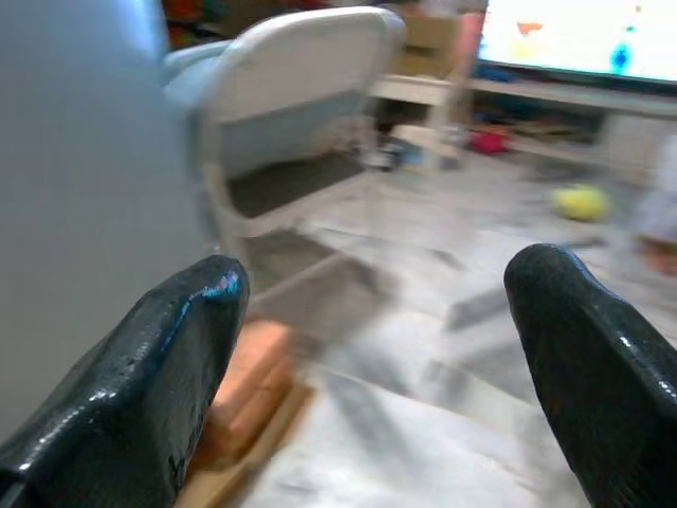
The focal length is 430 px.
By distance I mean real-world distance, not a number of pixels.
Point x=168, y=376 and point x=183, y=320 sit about 9 mm from each other.
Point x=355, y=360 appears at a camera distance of 1030 mm.
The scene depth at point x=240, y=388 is 765 mm.
